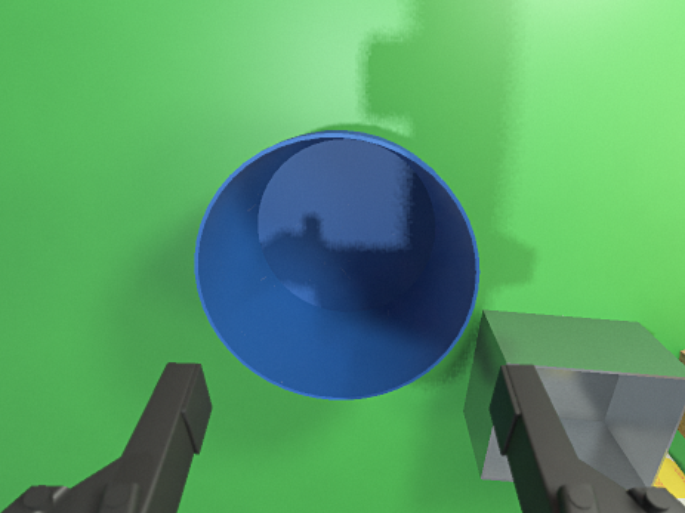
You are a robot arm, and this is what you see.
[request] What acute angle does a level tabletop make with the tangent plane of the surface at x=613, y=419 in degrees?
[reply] 89°
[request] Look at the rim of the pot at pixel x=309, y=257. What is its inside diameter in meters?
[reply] 0.137 meters
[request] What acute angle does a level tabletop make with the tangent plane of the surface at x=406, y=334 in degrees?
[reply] 83°
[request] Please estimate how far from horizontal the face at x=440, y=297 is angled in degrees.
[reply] 83°
